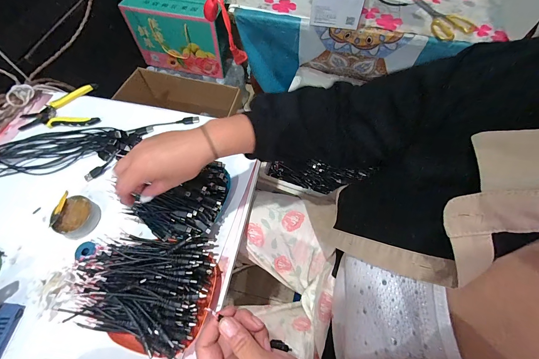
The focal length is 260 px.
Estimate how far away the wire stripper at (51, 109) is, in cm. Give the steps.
Edges: (19, 130), (93, 86)
True size ≈ 18.4 cm
Apparent size = √((93 - 19)² + (130 - 86)²) = 86 px
Depth = focal length · true size / apparent size = 260 · 18.4 / 86 = 55.6 cm
